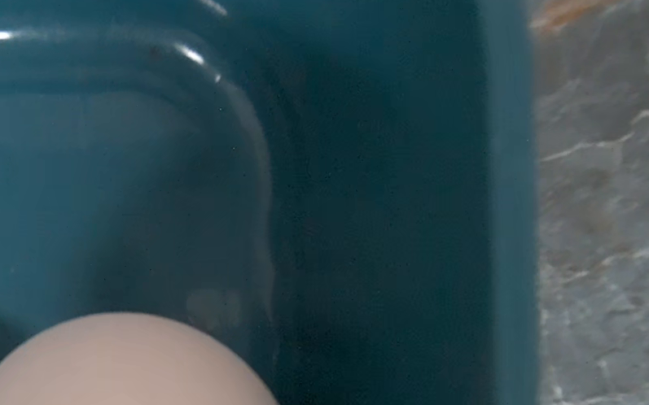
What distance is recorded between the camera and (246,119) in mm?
130

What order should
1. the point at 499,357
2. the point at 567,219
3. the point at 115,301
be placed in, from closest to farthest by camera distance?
the point at 499,357
the point at 115,301
the point at 567,219

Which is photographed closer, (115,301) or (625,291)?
(115,301)

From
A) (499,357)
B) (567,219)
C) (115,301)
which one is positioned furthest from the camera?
(567,219)

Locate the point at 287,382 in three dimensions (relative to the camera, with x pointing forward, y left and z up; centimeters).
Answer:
(12.4, 0.8, -3.7)

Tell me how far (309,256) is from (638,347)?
89mm

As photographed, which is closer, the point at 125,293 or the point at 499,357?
the point at 499,357

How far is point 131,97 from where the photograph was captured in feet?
0.405

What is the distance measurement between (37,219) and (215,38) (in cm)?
5.4

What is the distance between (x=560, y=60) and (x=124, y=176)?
10.7 centimetres

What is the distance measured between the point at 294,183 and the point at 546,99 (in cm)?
6.8

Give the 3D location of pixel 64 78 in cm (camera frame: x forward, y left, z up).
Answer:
(11.8, 5.7, 2.7)

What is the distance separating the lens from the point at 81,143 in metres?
0.119

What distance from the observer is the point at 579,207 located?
163 millimetres

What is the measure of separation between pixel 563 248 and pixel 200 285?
88 millimetres

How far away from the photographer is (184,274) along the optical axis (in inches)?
4.90

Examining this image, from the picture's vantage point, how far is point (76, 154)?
11.9cm

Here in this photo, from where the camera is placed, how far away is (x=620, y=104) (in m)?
0.169

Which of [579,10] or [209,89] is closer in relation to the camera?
[209,89]

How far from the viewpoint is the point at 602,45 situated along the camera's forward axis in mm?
169

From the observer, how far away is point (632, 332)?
0.540 feet

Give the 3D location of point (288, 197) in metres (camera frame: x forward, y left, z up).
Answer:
(0.128, 0.008, 0.001)
